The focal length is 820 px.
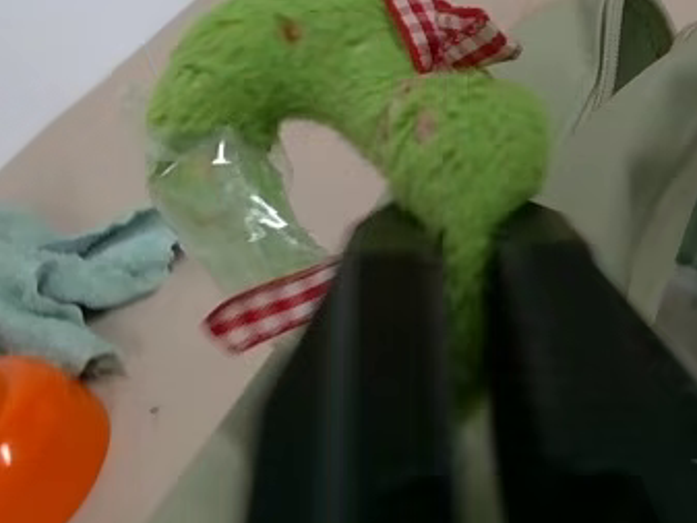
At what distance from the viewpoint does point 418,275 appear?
2.89 inches

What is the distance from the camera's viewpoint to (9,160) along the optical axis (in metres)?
0.66

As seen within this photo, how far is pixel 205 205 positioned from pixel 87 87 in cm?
65.2

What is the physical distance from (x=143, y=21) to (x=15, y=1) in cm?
13.1

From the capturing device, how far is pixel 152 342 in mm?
419

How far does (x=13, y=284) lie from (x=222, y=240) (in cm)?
35.8

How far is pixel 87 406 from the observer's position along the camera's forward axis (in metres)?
0.38

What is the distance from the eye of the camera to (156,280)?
1.469ft

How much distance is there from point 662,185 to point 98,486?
0.29 metres

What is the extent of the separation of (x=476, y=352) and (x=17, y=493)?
0.31 meters

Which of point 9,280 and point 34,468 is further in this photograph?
point 9,280

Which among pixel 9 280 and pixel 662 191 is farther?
pixel 9 280

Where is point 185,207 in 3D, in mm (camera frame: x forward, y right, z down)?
(116, -23, -8)

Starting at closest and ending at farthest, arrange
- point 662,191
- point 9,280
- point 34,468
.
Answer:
1. point 662,191
2. point 34,468
3. point 9,280

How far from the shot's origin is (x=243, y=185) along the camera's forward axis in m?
0.11

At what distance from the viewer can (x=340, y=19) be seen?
10.3cm

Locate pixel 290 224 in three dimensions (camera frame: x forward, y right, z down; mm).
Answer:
(116, -8, -5)

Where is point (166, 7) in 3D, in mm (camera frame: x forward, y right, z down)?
(774, -175, -246)

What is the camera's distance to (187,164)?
11.2 cm

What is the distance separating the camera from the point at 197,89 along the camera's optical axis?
10.7 cm

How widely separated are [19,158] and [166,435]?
37.8cm

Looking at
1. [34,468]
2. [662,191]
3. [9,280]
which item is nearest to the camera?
[662,191]
